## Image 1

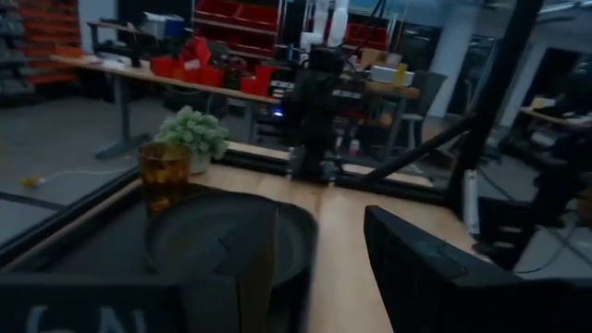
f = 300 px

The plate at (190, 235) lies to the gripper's left.
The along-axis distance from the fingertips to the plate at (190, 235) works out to 0.316 metres.
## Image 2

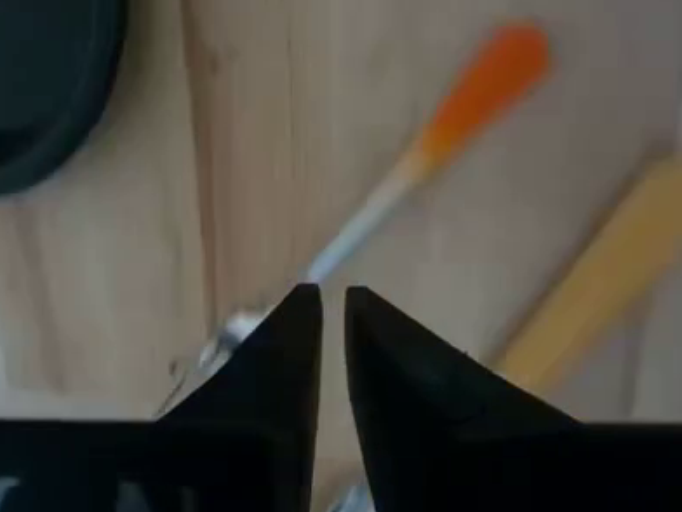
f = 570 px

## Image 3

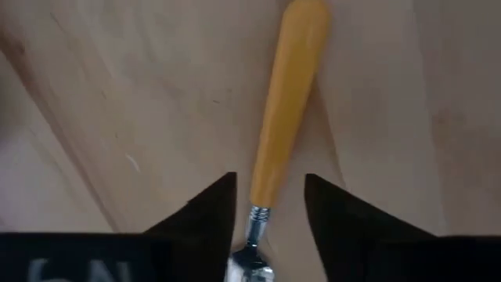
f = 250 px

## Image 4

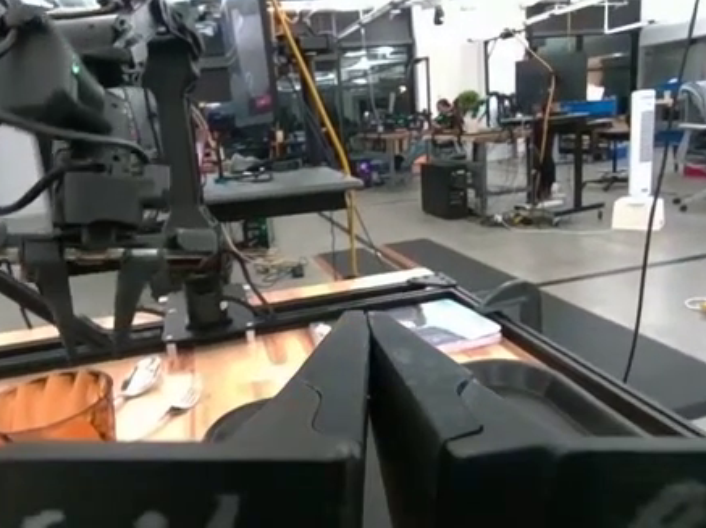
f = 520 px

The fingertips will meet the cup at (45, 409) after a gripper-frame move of 0.230 metres to the left, 0.217 metres down and 0.244 metres forward.
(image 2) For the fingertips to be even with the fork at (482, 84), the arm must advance 0.063 metres.
